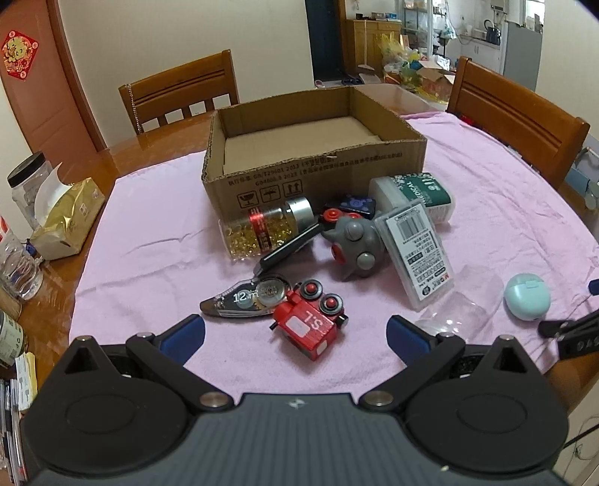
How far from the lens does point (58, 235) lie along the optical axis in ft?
0.968

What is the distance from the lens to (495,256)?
0.822 ft

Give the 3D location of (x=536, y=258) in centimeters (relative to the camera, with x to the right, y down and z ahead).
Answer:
(28.3, 1.0, 23.8)

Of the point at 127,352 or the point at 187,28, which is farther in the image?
the point at 187,28

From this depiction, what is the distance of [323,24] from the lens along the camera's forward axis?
2912 millimetres

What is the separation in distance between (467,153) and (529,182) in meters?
0.120

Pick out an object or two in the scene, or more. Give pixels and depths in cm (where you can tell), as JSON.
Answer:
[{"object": "red toy train", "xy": [309, 323], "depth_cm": 20.3}, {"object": "cardboard box", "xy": [315, 150]}]

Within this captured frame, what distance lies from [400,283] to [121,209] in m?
0.412

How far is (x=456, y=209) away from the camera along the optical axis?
0.303m

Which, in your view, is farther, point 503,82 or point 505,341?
point 503,82

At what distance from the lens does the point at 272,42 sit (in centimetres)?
159.9

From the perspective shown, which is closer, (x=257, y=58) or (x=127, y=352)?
(x=127, y=352)

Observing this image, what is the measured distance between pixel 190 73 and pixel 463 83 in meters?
0.803

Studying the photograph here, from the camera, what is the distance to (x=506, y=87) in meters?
0.408

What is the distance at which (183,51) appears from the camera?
1476 mm

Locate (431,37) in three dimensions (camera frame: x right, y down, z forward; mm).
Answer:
(1862, -2931, 2658)

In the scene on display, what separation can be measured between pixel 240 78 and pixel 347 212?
1.989 meters

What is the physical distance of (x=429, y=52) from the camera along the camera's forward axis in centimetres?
280.2
